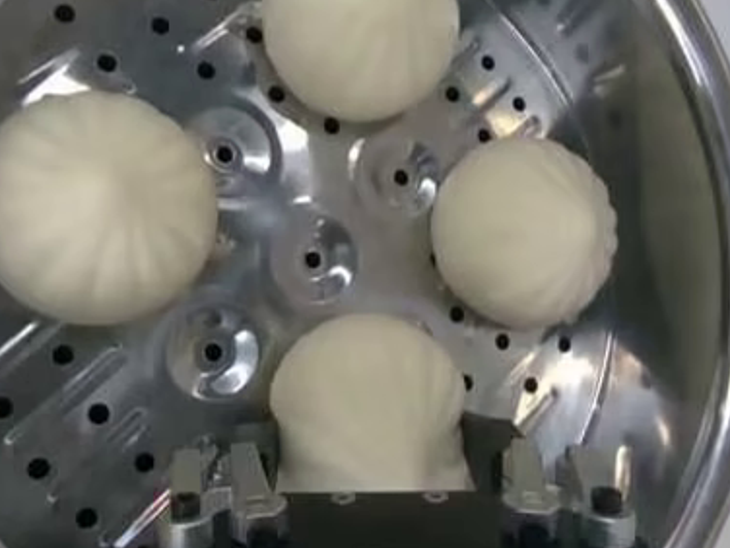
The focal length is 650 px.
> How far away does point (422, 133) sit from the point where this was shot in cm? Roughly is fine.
26 centimeters
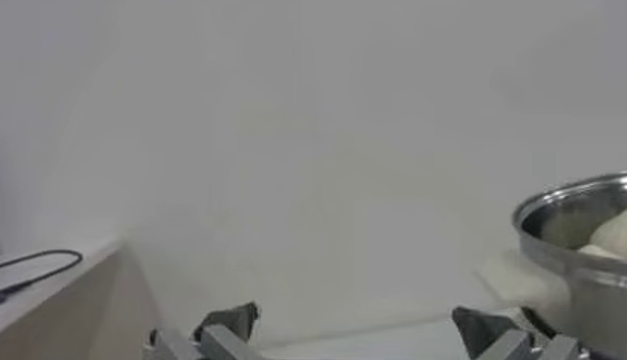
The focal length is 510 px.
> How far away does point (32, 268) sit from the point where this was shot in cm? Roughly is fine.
60 centimeters
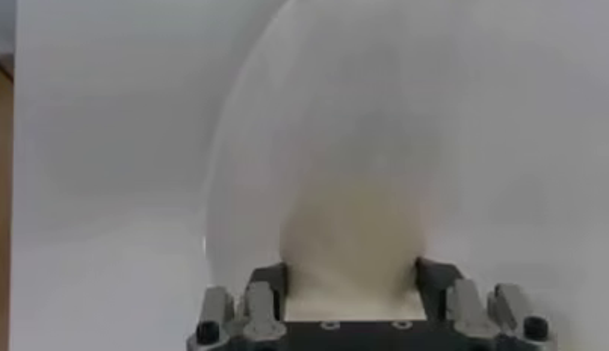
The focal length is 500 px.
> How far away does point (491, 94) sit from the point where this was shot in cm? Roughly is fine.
26 centimeters
